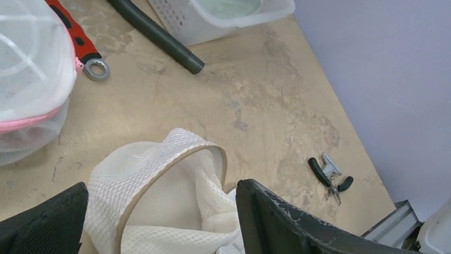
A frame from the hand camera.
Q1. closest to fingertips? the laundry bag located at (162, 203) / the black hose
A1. laundry bag

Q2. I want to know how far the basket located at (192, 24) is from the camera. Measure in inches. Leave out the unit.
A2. 17.1

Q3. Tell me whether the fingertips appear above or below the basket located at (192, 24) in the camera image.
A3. below

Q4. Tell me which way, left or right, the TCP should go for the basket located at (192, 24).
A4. right

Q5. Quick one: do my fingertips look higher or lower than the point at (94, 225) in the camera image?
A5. higher

